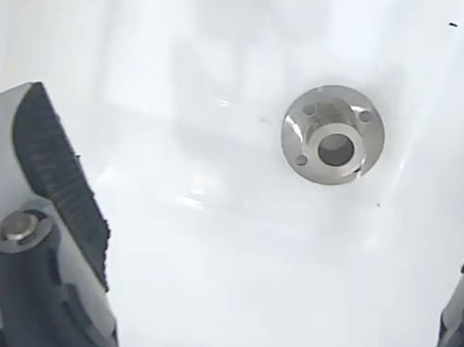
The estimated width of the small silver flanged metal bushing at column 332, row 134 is 6 cm.
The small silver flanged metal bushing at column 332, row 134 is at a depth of 23 cm.
